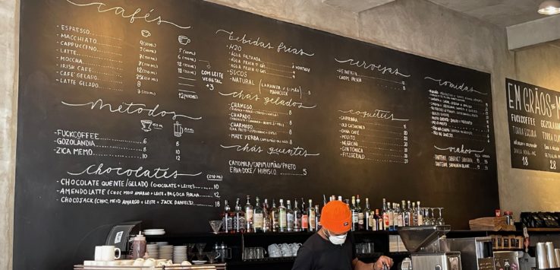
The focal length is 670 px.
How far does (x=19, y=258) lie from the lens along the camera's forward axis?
160 inches

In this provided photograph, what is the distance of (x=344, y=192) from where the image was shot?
20.2 ft

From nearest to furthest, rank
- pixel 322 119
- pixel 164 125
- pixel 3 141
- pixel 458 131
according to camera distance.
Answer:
pixel 3 141 < pixel 164 125 < pixel 322 119 < pixel 458 131

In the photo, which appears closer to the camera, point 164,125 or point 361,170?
point 164,125

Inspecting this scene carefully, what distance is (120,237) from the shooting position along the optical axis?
14.1ft

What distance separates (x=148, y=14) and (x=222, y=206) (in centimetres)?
156

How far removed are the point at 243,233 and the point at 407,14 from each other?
340 centimetres

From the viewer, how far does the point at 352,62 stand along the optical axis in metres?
6.48

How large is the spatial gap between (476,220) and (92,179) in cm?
445

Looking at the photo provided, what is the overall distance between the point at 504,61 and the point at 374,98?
2.60 m

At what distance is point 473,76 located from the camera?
787 cm

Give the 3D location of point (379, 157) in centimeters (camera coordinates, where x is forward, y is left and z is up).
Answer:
(656, -97, -22)

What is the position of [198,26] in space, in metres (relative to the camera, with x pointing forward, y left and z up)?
(5.27, 0.64, 0.86)

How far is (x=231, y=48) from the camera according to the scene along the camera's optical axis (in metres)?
5.48

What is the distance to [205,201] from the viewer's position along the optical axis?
16.6 ft

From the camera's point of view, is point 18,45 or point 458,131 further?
point 458,131

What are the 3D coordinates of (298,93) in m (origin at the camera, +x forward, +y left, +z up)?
(5.93, -0.16, 0.36)

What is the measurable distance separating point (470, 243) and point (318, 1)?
2617 millimetres

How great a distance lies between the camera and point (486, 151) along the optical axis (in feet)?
25.7

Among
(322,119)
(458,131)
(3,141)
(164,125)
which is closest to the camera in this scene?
(3,141)

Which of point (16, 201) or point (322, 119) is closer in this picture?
point (16, 201)

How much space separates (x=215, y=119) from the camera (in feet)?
17.2

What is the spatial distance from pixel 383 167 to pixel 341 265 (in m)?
2.40
